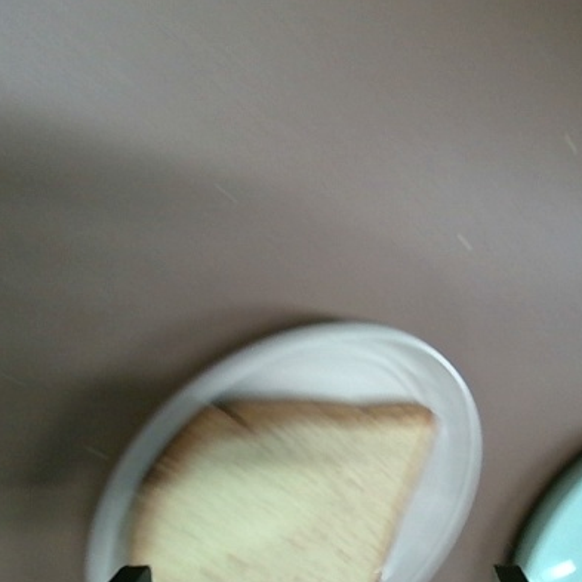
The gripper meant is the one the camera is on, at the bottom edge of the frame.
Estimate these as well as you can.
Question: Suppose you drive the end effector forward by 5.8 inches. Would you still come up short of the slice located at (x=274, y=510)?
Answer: no

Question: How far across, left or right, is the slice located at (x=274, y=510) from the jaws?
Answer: 1.2 inches left

